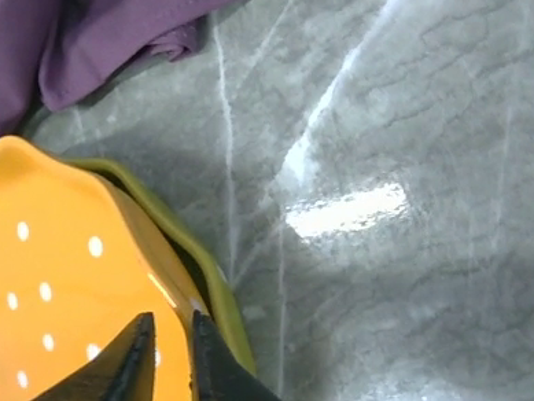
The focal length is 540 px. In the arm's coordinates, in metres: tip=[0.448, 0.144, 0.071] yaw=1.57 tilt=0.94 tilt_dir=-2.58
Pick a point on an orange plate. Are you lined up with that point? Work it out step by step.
Orange plate: pixel (37, 257)
Where the gripper would land if lowered vertically: (268, 297)
Error right in the picture ≈ -0.089 m
Error up in the picture ≈ 0.011 m
Picture right, in the arm's axes = (cos(yaw), sin(yaw)) = (cos(1.57), sin(1.57)) = (0.001, 1.000)
Picture up, in the arm's axes = (-sin(yaw), cos(yaw)) = (-1.000, 0.001)
Move = error right × picture right + error up × picture up = -0.089 × (0.001, 1.000) + 0.011 × (-1.000, 0.001) = (-0.011, -0.089) m
Target = tip + move = (0.448, 0.144) + (-0.011, -0.089) = (0.437, 0.055) m
Length of the move = √((-0.011)² + (-0.089)²) = 0.090 m
Lined up (within 0.02 m)? 0.090 ≥ 0.02, so no
